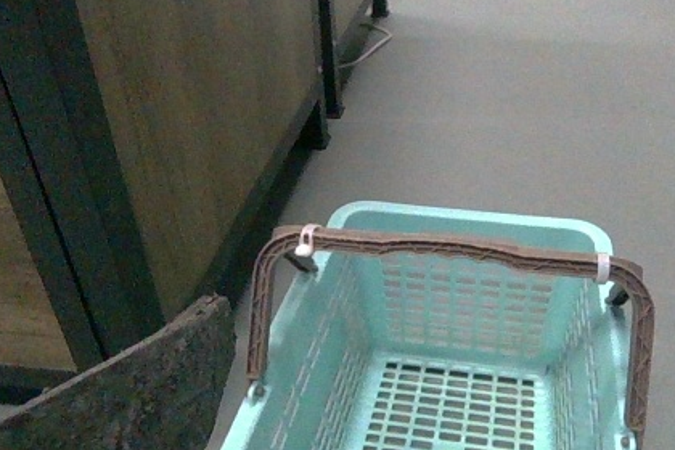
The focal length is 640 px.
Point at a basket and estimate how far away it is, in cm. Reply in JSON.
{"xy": [447, 402], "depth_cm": 70.3}
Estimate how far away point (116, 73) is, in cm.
51.7
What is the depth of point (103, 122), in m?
0.501
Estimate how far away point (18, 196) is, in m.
0.511
